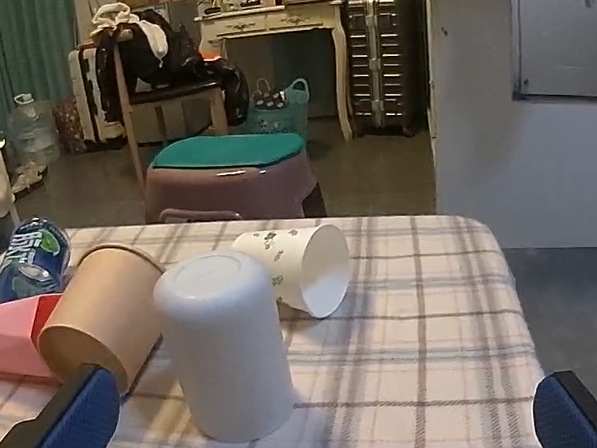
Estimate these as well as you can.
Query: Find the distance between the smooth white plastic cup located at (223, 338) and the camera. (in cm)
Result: Its depth is about 25.5 centimeters.
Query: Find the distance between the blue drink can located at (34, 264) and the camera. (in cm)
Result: Its depth is about 39.3 centimeters.
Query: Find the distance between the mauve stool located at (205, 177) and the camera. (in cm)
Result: Its depth is about 89.5 centimeters.
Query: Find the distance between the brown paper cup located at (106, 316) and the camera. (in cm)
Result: Its depth is about 30.6 centimeters.
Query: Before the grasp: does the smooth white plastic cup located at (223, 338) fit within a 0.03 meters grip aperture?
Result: no
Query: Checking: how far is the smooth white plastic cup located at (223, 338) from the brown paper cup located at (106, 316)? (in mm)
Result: Best guess: 105 millimeters.
